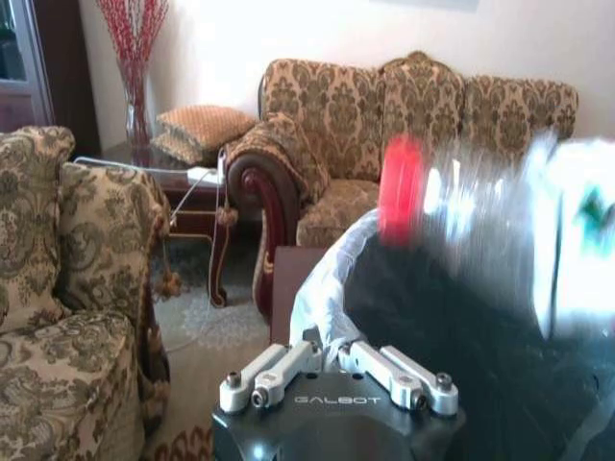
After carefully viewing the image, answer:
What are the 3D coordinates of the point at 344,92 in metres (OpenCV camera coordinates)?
(0.196, -0.631, 1.888)

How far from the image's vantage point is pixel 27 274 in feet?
2.37

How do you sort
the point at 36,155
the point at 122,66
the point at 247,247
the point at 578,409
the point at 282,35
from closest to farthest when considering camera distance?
the point at 578,409 → the point at 36,155 → the point at 247,247 → the point at 122,66 → the point at 282,35

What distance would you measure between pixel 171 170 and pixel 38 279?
90.6 centimetres

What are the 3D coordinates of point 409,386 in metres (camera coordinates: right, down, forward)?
(0.040, 0.048, 0.127)

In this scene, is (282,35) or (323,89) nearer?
(323,89)

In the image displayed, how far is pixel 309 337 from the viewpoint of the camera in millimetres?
180

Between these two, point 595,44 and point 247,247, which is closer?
point 247,247

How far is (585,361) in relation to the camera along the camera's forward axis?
21.2cm

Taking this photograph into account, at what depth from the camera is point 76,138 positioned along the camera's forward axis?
6.104 ft

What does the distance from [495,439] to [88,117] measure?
2.46 metres

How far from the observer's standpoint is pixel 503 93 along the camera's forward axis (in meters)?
1.96

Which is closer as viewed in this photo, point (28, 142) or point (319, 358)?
point (319, 358)

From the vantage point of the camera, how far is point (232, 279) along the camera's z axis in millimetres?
1659

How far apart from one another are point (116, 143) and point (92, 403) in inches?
74.24

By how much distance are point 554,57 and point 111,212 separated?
280.0cm

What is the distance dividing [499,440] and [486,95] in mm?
2109

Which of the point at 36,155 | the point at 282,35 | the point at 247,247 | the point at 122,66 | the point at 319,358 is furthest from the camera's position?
the point at 282,35

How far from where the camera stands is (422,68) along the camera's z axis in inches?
77.08

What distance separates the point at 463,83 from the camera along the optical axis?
1.98 meters

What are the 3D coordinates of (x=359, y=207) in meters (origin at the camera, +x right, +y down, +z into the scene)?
(0.227, -0.085, 1.487)

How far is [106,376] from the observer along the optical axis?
0.67 m

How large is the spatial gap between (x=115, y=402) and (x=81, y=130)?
1.74m
